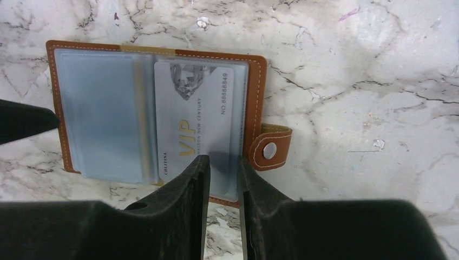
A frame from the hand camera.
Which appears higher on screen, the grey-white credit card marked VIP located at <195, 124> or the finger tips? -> The grey-white credit card marked VIP located at <195, 124>
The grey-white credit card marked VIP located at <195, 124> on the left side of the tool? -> Yes
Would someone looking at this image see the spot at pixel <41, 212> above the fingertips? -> No
